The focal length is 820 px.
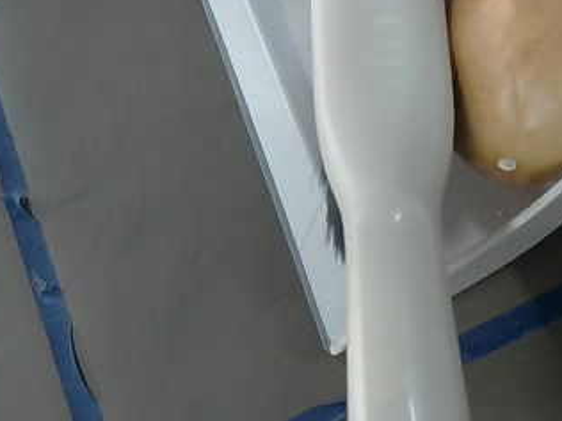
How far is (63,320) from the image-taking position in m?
0.304

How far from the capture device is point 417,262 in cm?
17.0

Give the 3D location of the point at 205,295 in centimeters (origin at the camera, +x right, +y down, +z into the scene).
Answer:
(-2.7, 3.0, 29.5)

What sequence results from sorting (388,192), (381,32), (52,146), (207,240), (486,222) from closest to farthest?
(388,192) < (381,32) < (486,222) < (207,240) < (52,146)

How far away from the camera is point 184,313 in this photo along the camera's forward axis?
29.4 centimetres

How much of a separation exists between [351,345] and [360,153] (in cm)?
4.9

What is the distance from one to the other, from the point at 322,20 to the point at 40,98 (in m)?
0.163

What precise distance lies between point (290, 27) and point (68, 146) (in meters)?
0.099

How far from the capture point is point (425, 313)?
16.2 cm

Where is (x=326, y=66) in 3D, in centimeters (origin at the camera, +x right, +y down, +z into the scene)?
(1.2, -3.7, 21.3)

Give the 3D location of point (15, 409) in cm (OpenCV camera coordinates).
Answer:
(-9.2, 7.0, 29.6)

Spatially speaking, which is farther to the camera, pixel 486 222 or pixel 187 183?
pixel 187 183

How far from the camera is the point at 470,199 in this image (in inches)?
11.12

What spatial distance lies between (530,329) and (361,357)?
0.403ft

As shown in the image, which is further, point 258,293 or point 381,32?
point 258,293

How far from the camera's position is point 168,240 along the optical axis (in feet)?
1.004

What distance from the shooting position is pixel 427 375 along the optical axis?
0.154 meters

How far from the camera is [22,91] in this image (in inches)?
13.69

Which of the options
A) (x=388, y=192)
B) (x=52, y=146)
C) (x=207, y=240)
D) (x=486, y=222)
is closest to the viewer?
(x=388, y=192)

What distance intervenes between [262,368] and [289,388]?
0.038 feet

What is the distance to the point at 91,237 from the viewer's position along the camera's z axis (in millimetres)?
314

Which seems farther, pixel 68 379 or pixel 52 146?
pixel 52 146

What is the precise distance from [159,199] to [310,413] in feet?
0.325
